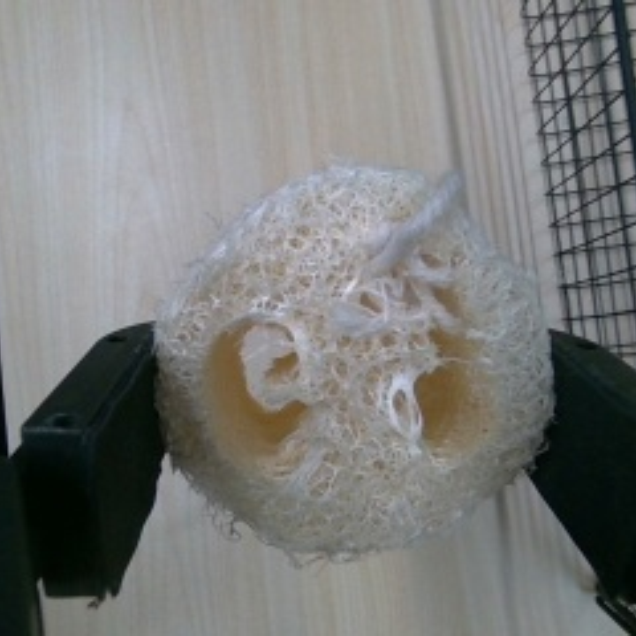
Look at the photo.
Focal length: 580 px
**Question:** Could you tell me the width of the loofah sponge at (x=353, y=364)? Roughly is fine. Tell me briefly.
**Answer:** The loofah sponge at (x=353, y=364) measures 0.06 m across.

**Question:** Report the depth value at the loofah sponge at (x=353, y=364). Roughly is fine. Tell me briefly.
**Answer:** From the viewpoint of this photo, the loofah sponge at (x=353, y=364) is 0.08 m away.

